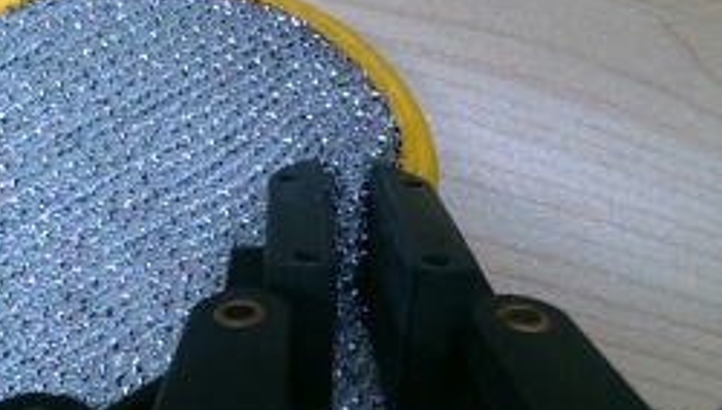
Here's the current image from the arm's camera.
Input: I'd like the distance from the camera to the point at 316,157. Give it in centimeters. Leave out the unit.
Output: 10.3
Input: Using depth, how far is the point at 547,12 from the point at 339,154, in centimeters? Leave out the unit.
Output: 6.3
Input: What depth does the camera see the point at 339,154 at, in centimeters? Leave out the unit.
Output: 10.3
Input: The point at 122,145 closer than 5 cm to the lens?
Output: no
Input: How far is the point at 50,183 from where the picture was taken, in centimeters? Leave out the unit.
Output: 9.5
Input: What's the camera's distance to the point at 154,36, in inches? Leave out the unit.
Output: 4.1
